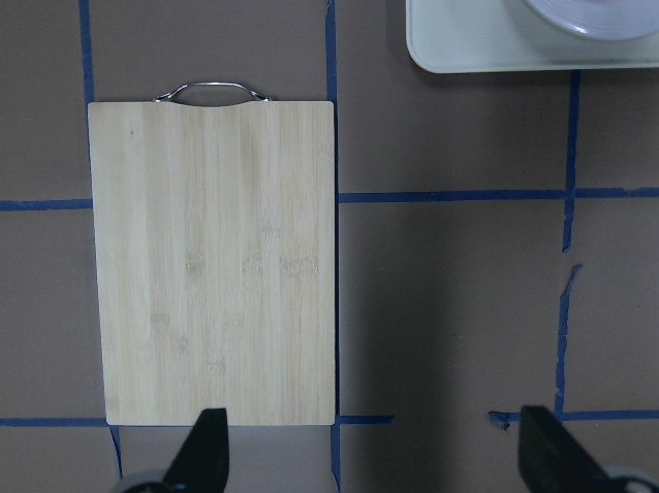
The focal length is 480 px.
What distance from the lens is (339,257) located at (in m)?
0.493

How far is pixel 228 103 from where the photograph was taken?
18.65 inches

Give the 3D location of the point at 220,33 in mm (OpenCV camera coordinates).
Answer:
(-106, -208, 467)

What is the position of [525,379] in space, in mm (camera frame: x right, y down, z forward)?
(208, 141, 506)

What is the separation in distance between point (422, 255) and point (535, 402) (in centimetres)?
20.3

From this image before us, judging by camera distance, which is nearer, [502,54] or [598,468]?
[598,468]

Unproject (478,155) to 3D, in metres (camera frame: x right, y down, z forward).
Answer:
(0.149, -0.091, 0.476)

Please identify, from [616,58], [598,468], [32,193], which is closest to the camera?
[598,468]

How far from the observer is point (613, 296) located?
0.490 metres

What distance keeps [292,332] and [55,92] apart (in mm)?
339

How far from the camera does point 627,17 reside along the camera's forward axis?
45.6 centimetres

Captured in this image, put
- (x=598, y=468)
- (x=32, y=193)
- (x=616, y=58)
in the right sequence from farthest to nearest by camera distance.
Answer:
(x=32, y=193)
(x=616, y=58)
(x=598, y=468)

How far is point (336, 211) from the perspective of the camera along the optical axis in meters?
0.487

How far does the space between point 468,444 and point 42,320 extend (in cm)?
47.4

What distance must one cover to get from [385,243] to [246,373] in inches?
7.91

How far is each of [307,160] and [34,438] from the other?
0.427m

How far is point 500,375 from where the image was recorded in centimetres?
50.6

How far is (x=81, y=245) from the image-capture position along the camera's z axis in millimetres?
496

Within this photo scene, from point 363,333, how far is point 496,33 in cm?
32.7

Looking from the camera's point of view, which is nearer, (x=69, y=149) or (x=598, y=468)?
(x=598, y=468)

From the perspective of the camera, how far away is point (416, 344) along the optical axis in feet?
1.652

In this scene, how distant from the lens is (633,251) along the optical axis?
478 millimetres

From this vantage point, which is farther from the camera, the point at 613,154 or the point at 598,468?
the point at 613,154
